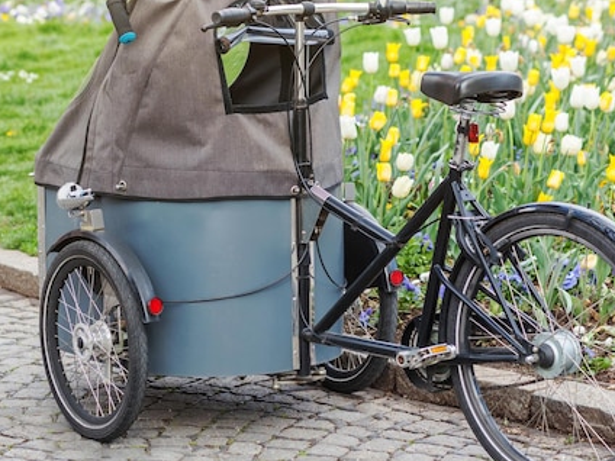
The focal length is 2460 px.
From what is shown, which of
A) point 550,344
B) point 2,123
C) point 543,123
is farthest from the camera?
point 2,123

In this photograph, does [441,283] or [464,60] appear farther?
[464,60]

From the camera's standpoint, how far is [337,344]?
6.77m

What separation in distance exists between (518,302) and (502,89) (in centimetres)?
68

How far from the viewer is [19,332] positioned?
869 centimetres

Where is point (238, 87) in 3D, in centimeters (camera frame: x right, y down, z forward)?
(-19, -39, 678)

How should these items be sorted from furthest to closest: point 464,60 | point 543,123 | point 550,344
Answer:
point 464,60
point 543,123
point 550,344

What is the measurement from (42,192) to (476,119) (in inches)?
93.4

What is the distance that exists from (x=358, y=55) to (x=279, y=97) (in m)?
6.99

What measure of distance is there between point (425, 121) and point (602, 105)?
1181mm

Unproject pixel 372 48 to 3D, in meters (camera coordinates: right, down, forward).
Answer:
(0.36, -1.02, 13.84)

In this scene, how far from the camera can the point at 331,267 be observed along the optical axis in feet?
22.8

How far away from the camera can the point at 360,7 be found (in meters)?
6.47

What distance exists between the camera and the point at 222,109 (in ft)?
21.4

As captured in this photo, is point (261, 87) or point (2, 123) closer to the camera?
point (261, 87)

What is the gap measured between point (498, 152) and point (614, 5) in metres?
3.68

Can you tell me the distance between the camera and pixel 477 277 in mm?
6348

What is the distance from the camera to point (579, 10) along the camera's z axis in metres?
12.4

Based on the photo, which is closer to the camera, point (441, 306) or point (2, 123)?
point (441, 306)

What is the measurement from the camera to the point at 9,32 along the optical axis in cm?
1620

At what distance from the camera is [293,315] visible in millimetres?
6811

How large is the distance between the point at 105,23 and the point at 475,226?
10.3m

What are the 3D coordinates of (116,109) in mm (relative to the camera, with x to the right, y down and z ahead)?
(-515, -327, 6621)
